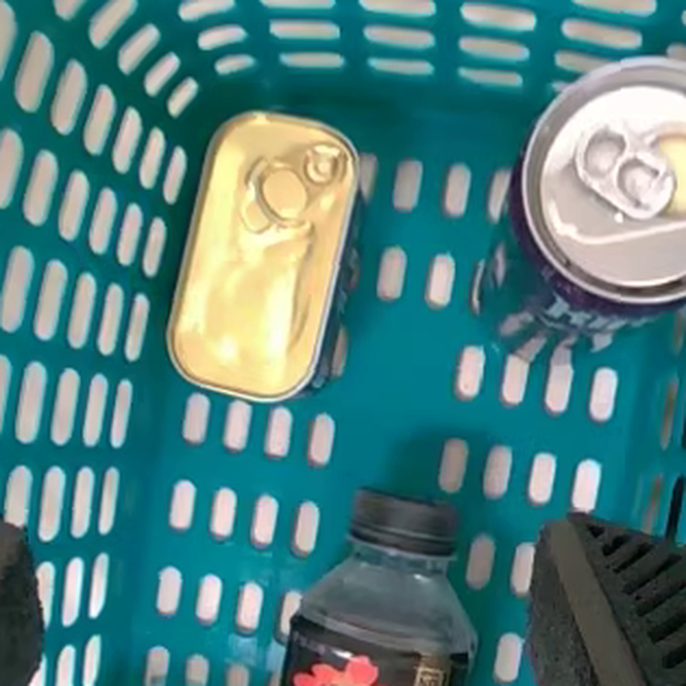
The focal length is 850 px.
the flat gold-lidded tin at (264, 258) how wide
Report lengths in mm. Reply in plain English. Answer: The flat gold-lidded tin at (264, 258) has a width of 57 millimeters.
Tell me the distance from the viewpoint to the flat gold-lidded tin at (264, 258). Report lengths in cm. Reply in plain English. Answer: The z-distance from the camera to the flat gold-lidded tin at (264, 258) is 30.4 centimeters.
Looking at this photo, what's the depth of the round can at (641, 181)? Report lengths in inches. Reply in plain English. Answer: The round can at (641, 181) appears at a camera distance of 7.5 inches.
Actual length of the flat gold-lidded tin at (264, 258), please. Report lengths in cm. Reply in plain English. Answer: The longest measurement of the flat gold-lidded tin at (264, 258) is around 10.2 centimeters.
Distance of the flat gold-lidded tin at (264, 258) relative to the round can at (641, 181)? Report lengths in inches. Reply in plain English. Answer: The distance of the round can at (641, 181) from the flat gold-lidded tin at (264, 258) is about 5.8 inches.
